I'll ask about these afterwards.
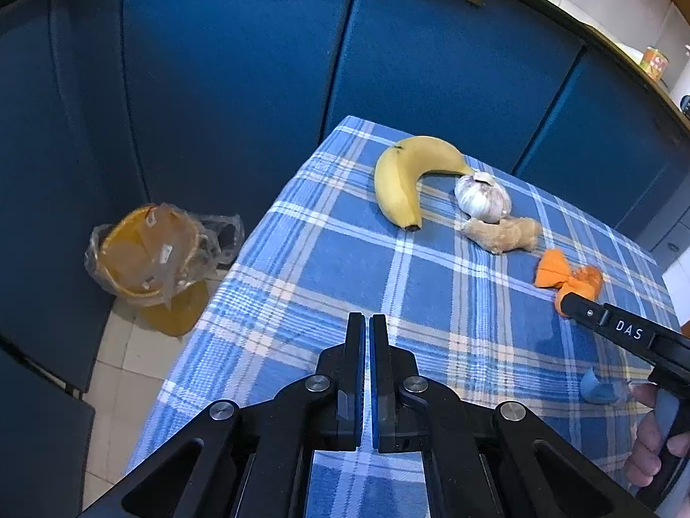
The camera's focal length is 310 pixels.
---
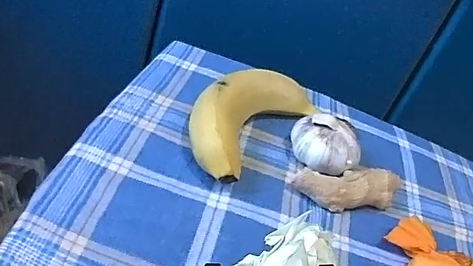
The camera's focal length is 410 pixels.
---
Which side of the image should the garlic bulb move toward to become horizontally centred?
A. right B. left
B
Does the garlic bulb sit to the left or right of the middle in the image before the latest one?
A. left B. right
B
